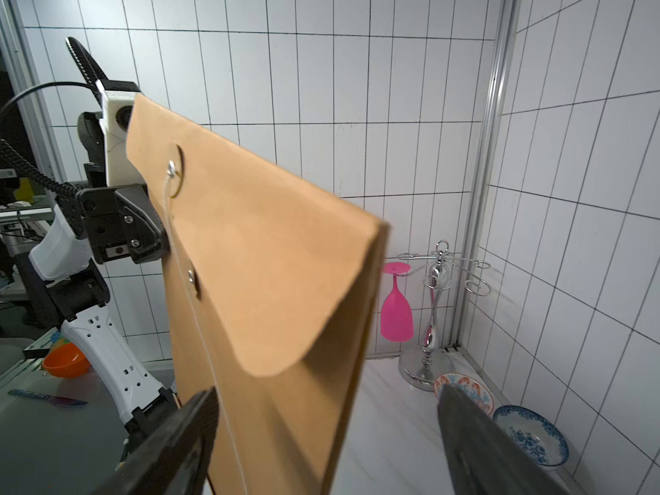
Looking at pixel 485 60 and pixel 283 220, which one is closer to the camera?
pixel 283 220

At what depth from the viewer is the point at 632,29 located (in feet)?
1.365

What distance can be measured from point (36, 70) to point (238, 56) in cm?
40.5

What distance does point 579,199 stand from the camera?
1.647ft

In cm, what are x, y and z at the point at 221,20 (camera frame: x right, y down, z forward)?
(-22.5, -43.8, 56.9)

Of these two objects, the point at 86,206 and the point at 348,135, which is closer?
the point at 86,206

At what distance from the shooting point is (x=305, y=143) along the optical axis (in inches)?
26.32

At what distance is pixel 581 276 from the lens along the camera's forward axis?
0.504m

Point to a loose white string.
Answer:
(203, 334)

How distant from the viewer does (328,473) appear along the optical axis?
9.7 centimetres

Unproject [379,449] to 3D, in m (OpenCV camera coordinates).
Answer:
(0.100, 0.384, 0.563)

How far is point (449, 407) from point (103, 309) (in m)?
0.618

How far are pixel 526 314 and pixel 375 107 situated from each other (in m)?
0.565

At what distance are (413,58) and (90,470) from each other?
1.053 metres

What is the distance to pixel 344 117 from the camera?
2.173 ft

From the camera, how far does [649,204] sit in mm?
403

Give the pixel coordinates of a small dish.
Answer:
[479, 394]

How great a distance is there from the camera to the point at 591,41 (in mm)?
473
